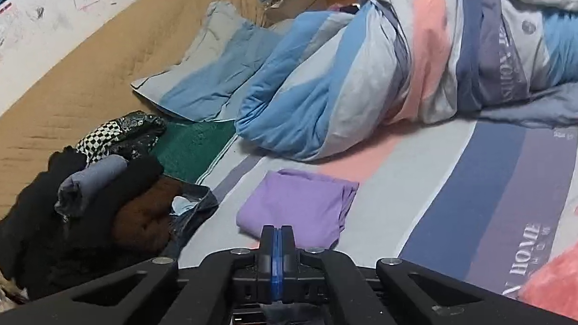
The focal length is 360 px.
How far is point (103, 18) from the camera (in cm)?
155.1
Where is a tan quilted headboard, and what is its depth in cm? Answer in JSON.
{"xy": [87, 76], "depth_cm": 132.6}
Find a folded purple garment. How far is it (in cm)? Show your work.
Position in the image: (297, 206)
Edges: (247, 197), (345, 218)
Apparent size = √((345 − 247)² + (218 − 197)²) = 100 px
Physical size ≈ 24.7 cm
Depth = focal length × physical size ÷ apparent size = 360 × 24.7 ÷ 100 = 88.9 cm
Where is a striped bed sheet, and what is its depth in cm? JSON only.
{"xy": [494, 182], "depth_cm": 69.3}
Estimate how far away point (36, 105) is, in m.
1.176
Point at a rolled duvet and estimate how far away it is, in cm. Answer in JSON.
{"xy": [445, 43], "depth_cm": 79.1}
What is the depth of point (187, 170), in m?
1.118
